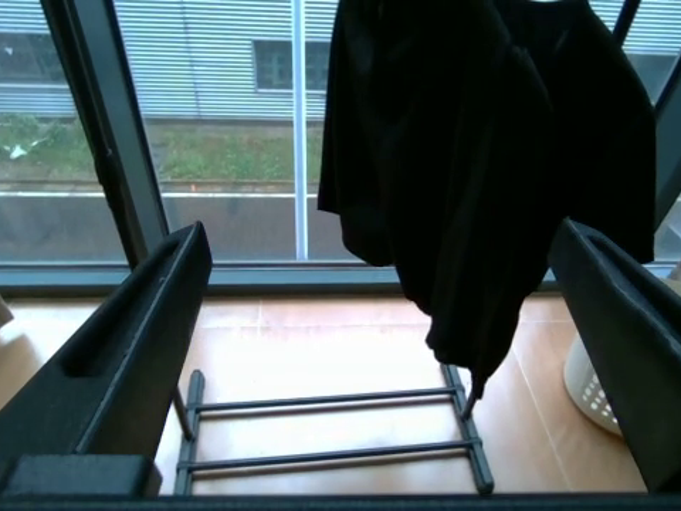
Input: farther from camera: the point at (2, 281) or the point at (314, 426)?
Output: The point at (2, 281) is farther.
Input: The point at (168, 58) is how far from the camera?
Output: Somewhere near 1.13m.
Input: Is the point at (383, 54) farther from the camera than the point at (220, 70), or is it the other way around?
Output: The point at (220, 70) sits farther back.
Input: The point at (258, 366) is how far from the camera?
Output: Close to 1.41m.
